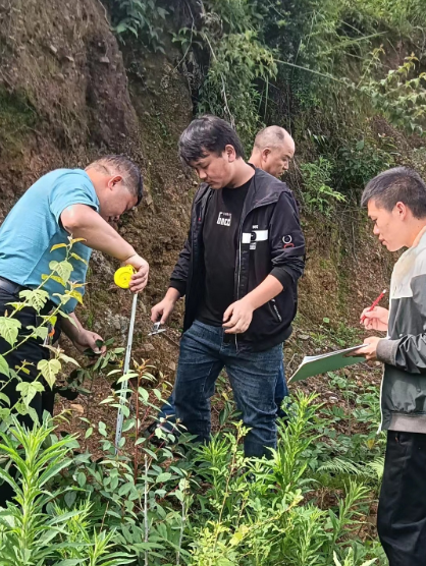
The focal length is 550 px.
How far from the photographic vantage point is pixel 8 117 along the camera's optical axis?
14.9 ft

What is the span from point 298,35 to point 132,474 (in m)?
6.36

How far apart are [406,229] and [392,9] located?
25.4 feet

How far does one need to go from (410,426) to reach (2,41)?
424 centimetres

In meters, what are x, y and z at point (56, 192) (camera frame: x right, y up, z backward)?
(-0.78, 0.45, -2.74)

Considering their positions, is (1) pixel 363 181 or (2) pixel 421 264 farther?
(1) pixel 363 181

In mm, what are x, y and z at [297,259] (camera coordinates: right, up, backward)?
(487, 138, -3182)

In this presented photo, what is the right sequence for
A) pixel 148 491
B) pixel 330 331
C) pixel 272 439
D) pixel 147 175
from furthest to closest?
1. pixel 330 331
2. pixel 147 175
3. pixel 272 439
4. pixel 148 491

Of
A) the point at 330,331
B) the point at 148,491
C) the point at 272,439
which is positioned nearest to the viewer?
the point at 148,491

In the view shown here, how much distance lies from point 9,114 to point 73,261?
2.13 metres

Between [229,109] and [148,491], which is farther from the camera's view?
[229,109]

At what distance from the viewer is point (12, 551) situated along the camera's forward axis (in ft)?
4.60

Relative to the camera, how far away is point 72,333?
3.25 m

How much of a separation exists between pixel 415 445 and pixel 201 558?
1.14 metres

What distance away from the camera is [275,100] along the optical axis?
24.1 feet

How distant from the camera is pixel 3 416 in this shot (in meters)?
2.01

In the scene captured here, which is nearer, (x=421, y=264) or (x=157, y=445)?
(x=421, y=264)

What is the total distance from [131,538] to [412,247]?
5.90ft

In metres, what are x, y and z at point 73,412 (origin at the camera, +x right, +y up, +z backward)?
(-1.03, -0.96, -4.05)

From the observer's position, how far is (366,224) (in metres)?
8.33

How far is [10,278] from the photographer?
2708 millimetres

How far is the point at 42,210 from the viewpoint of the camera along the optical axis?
278 cm

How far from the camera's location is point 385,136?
8834 mm
